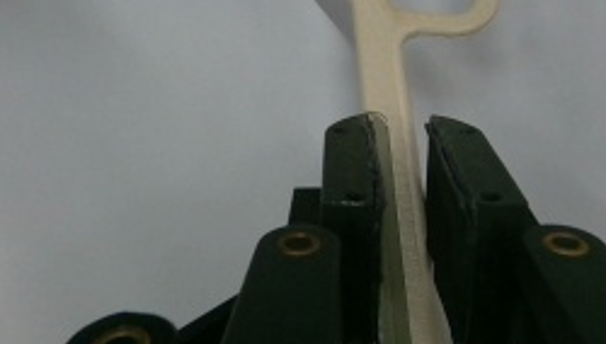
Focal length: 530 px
Depth reading at pixel (18, 226) (centimeters)? 14.1 cm.
I'd like to know how much farther pixel (490, 73) is than pixel (379, 32) from where the camera is. In centimeters, please. 2.0 cm.
How far from the camera would you say pixel (490, 204) is (centimeters)? 6.9 cm.
is pixel (173, 95) closer than 7 cm to the camera No.
